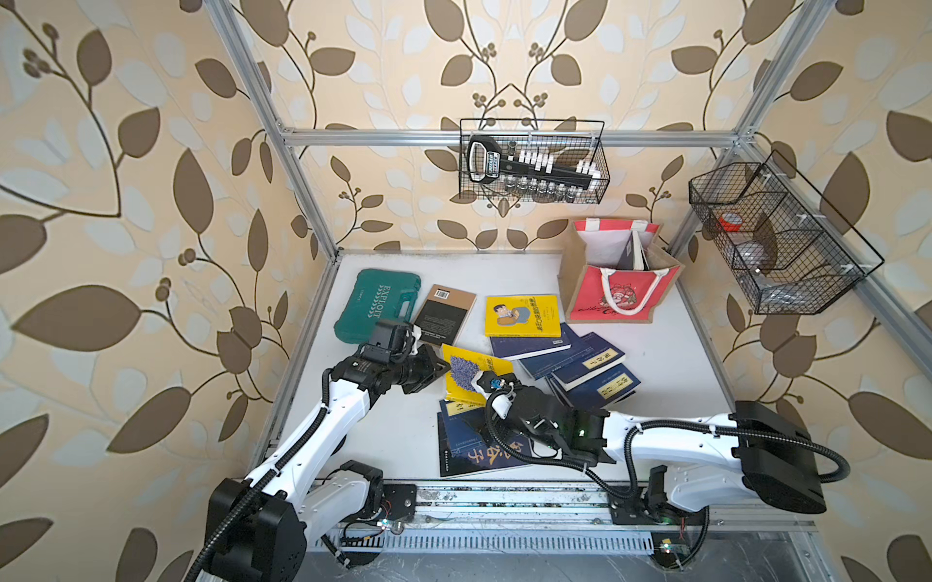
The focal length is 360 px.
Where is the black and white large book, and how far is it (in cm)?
(635, 257), 92.3 cm
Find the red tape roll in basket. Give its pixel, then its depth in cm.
(730, 222), 81.5 cm
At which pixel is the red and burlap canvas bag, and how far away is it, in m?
(616, 270), 0.862 m
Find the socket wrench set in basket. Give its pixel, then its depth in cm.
(525, 175), 87.7 cm
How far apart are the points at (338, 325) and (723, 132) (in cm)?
114.4
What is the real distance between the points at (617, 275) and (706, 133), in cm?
45.3
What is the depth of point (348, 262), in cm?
121.5
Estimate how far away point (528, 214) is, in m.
1.132
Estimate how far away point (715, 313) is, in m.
1.058
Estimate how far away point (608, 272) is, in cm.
86.7
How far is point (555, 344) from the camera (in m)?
0.953
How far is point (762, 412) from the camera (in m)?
0.456
